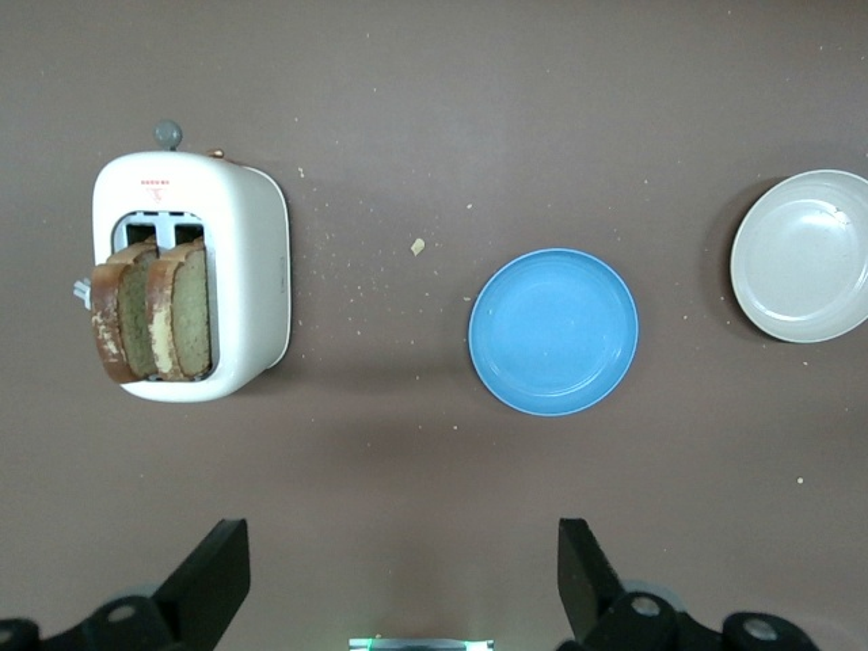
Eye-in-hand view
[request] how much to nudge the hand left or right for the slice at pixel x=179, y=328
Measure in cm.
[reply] 19.2 cm left
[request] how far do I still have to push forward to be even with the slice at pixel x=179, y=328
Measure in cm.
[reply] 24.8 cm
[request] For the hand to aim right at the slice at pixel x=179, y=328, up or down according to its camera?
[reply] Up
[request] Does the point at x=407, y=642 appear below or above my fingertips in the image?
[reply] Below
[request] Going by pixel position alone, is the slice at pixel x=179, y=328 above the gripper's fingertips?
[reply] Yes
